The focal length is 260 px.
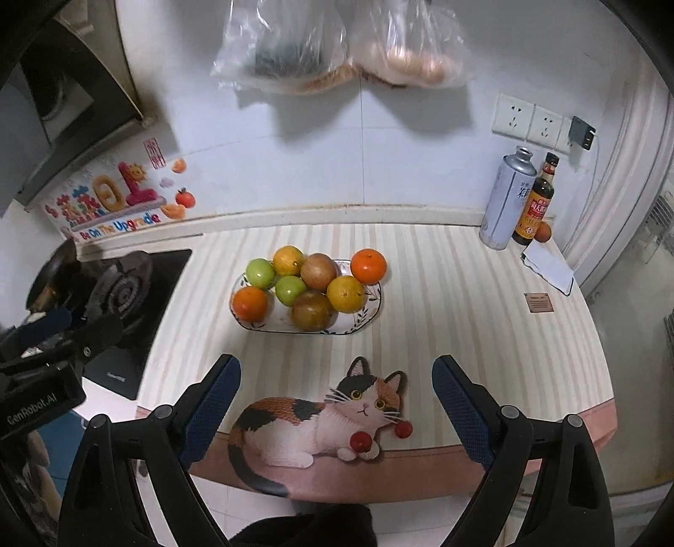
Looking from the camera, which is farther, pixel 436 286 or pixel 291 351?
pixel 436 286

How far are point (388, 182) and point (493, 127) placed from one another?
26.5 centimetres

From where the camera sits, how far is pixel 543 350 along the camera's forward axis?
36.8 cm

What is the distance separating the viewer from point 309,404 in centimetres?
36.8

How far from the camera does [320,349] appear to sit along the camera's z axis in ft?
1.39

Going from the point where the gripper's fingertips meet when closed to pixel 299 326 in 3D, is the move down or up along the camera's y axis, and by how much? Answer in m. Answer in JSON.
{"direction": "down", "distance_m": 0.027}

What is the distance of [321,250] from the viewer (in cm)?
55.8

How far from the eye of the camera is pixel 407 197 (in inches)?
21.63

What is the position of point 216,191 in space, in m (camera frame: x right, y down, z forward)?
(-0.282, -0.226, 0.546)

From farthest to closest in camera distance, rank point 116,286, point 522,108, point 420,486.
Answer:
point 116,286 → point 522,108 → point 420,486

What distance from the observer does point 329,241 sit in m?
0.57

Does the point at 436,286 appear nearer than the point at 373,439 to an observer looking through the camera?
No

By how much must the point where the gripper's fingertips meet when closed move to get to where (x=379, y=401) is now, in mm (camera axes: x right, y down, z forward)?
(65, 137, 233)

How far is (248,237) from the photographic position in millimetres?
607

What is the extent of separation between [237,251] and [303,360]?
31.7cm

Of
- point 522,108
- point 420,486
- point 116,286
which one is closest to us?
point 420,486

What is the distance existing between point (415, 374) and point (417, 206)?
377 mm

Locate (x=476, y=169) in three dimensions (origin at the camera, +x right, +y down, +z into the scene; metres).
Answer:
(0.306, -0.254, 0.463)

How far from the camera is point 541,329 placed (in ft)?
1.29

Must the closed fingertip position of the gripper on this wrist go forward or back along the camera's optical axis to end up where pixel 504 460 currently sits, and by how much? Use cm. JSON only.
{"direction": "back", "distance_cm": 8.2}

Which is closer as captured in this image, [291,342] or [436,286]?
[291,342]

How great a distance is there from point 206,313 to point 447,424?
482mm

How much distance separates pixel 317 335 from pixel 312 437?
173mm

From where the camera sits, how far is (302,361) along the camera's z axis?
412 millimetres

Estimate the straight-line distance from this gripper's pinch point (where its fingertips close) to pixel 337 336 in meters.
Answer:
0.31

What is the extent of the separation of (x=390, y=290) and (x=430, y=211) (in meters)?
0.23

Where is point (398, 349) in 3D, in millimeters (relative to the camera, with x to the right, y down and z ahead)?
(103, 104, 411)
